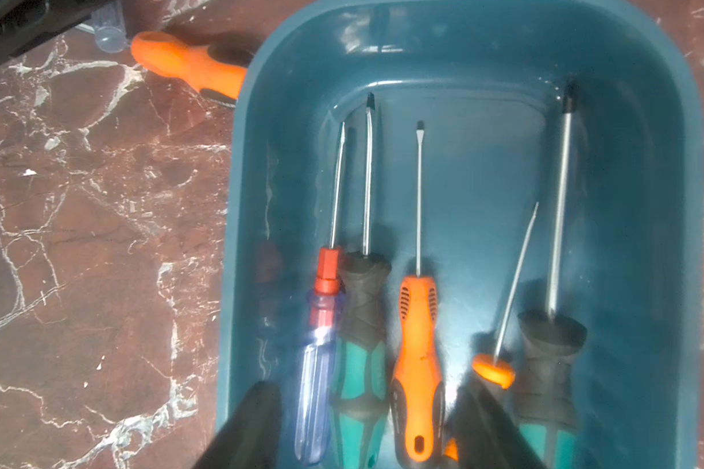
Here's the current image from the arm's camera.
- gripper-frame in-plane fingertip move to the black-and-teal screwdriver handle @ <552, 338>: Right: 7.9 cm / down: 4.3 cm.
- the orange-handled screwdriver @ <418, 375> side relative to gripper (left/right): Right.
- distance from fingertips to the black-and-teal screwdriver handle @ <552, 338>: 10.7 cm.
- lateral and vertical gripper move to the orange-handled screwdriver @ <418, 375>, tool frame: Right: 2.4 cm / down: 7.1 cm.
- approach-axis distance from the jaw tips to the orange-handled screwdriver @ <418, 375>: 6.3 cm.
